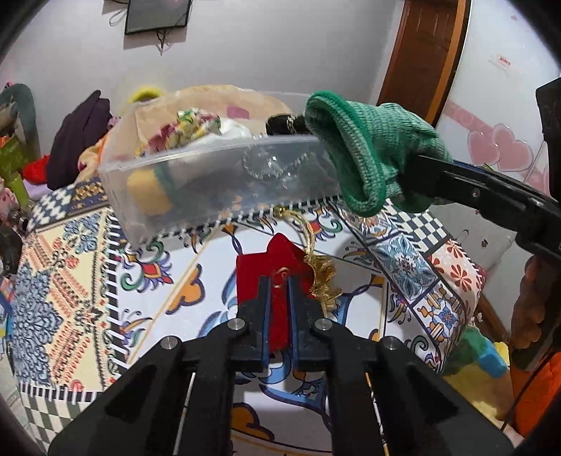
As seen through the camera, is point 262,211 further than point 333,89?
No

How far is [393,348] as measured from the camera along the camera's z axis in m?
0.061

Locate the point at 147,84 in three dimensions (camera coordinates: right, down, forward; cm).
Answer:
(-86.4, -92.9, 99.5)

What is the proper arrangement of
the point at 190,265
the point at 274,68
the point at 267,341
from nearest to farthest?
the point at 267,341 < the point at 190,265 < the point at 274,68

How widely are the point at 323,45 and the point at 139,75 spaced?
141.5 cm

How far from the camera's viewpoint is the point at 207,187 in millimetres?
147

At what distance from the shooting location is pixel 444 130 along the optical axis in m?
0.932

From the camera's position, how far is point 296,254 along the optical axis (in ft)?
0.445

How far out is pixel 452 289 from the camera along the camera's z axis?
0.556 ft

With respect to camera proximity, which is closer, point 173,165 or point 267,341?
point 267,341

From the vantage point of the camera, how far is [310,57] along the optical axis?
1357 millimetres

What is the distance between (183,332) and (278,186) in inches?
5.29

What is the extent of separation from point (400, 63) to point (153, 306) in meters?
2.486

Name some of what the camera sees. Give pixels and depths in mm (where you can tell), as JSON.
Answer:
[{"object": "patterned bedspread", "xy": [195, 306], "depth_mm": 130}, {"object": "door", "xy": [423, 51]}, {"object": "gold tassel", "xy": [322, 274], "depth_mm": 130}, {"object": "red velvet pouch", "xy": [277, 271], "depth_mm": 125}, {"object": "box", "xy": [217, 186], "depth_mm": 151}]

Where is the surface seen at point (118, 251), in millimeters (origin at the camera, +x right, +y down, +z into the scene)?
(-135, 19, 145)

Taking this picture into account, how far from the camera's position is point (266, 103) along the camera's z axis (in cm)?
75.8

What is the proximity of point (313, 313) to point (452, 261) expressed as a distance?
22.2 centimetres

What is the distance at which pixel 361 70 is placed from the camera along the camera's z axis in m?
1.617
